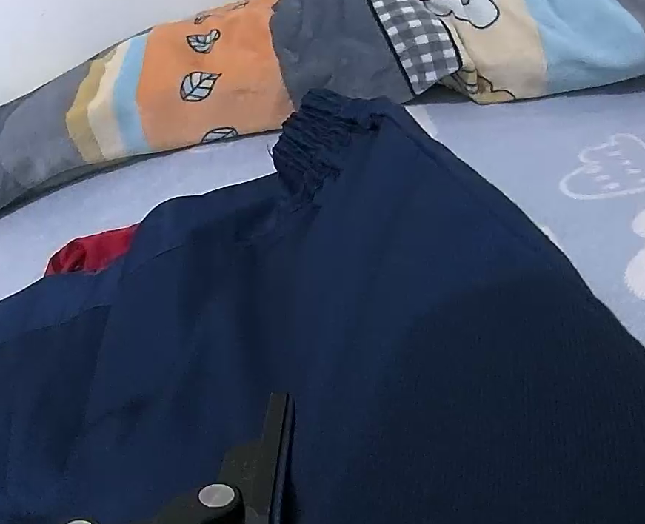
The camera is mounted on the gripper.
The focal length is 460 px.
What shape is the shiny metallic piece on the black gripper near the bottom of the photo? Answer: Round, like a disc
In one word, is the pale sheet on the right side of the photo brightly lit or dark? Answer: Bright
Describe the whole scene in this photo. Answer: A dark navy garment with a gathered, elasticated section lies spread over a pale bluish sheet with white patterns, and a bit of red fabric peeks out behind it. Along the top is a bundled, multicoloured fabric with orange, grey, blue and cream areas, while part of a black gripper shows at the bottom.
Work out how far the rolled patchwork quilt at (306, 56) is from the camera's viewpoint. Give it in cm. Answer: 42.1 centimeters.
